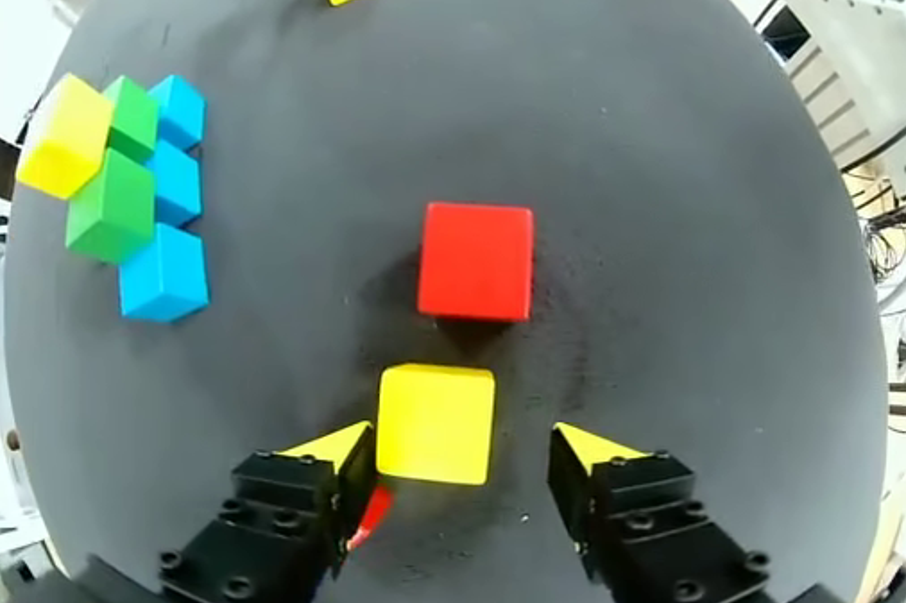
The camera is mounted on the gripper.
- Could you tell me the width of the yellow cube at (434,417)?
- 0.031 meters
- Can you estimate how wide the red cube at (477,244) actually is?
- 0.029 meters
- Estimate how far from the lens the yellow cube at (434,417) is.
- 0.095 meters
- how far is the blue cube at (163,287) from the yellow cube at (434,417) in real life
- 0.108 meters
